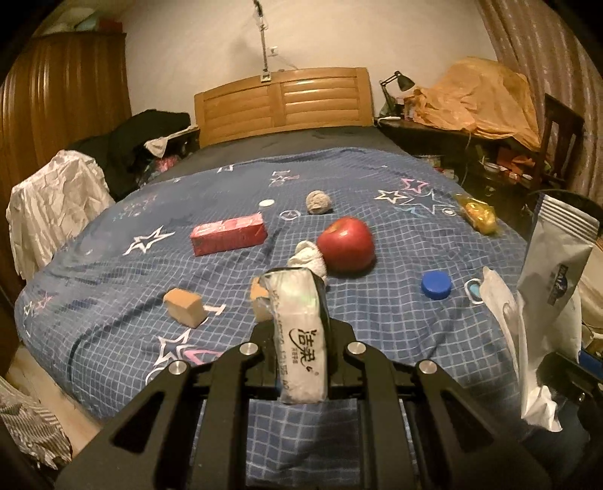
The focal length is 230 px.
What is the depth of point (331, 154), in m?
0.845
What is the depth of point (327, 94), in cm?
154.1
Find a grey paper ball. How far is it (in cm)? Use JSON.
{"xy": [319, 202], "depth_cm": 45.9}
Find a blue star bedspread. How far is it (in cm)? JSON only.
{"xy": [377, 320], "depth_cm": 23.2}
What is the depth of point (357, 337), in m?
0.215
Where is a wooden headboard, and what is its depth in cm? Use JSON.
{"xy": [283, 102], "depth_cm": 159.8}
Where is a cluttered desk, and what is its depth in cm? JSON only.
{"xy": [471, 124], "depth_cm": 98.1}
